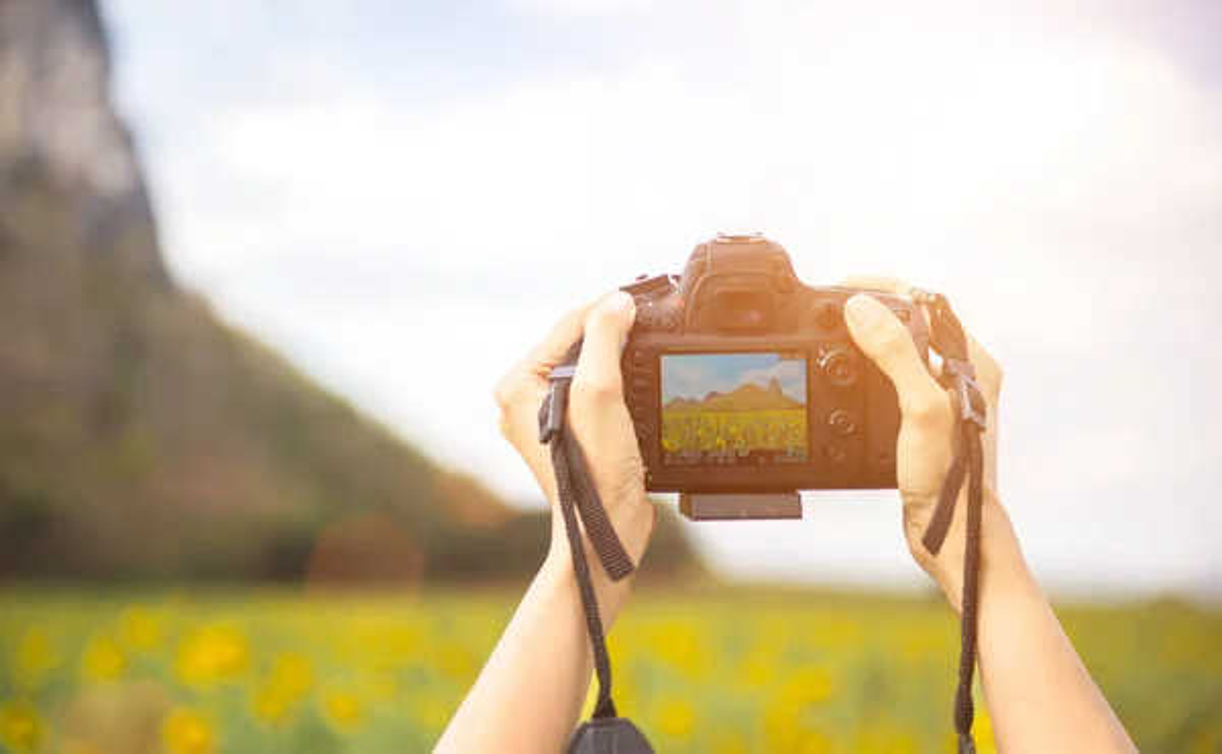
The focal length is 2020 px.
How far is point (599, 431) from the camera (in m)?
0.91
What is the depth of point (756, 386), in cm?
99.2
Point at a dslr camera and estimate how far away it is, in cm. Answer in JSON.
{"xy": [756, 384], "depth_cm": 99.2}
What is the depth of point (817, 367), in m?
0.99
